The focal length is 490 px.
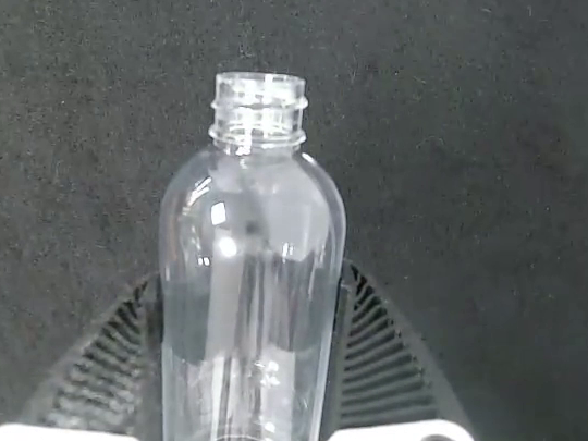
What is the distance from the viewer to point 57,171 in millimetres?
212

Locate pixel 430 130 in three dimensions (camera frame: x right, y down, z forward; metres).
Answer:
(0.058, -0.038, 0.214)

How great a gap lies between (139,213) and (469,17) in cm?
16.6

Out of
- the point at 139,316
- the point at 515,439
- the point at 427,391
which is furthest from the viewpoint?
the point at 515,439

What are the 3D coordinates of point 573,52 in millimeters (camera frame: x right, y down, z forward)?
(118, -71, 217)

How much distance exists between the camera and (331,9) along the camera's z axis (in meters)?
0.219

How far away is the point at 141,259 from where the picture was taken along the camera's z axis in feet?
0.686

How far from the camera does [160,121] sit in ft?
0.703

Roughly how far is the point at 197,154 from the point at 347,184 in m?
0.066

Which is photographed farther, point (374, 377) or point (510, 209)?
point (510, 209)

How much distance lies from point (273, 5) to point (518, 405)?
7.76 inches

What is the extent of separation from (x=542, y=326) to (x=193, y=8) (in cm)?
20.1

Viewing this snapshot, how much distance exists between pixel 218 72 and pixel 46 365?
14.6 centimetres

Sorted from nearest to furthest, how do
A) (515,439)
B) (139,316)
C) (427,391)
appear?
(427,391) → (139,316) → (515,439)

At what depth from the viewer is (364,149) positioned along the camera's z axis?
0.698 ft

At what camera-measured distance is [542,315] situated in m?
0.208

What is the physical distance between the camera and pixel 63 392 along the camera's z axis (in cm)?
9.5

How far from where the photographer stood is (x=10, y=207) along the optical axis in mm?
211

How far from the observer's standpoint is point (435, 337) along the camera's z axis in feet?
0.680

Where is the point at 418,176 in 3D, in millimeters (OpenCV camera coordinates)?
(53, -18, 212)

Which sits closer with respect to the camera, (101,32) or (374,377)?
(374,377)

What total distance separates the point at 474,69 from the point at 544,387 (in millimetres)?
134

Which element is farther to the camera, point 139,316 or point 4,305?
point 4,305
